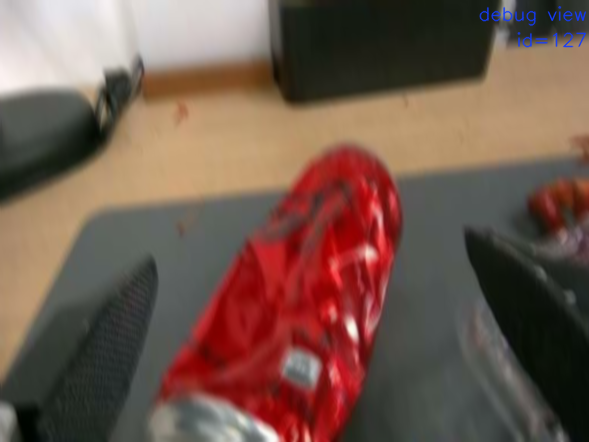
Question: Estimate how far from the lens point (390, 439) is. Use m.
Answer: Approx. 0.17 meters.

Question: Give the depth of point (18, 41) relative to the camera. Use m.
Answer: Approx. 0.44 meters.

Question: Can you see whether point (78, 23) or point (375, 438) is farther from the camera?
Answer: Point (78, 23).

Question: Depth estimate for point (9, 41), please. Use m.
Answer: Approx. 0.44 meters.

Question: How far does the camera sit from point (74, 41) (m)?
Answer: Approx. 0.45 meters.

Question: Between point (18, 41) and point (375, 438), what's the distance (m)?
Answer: Approx. 0.53 meters.

